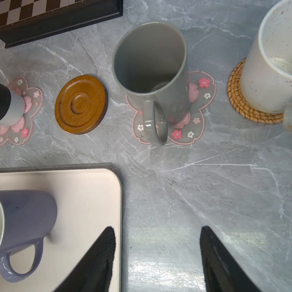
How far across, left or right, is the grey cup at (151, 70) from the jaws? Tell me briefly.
Close to 5 millimetres left.
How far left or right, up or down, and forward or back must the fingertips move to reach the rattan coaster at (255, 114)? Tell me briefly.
It needs 146 millimetres right, 14 millimetres up and 166 millimetres forward.
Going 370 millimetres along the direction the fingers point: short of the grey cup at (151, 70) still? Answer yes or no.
No.
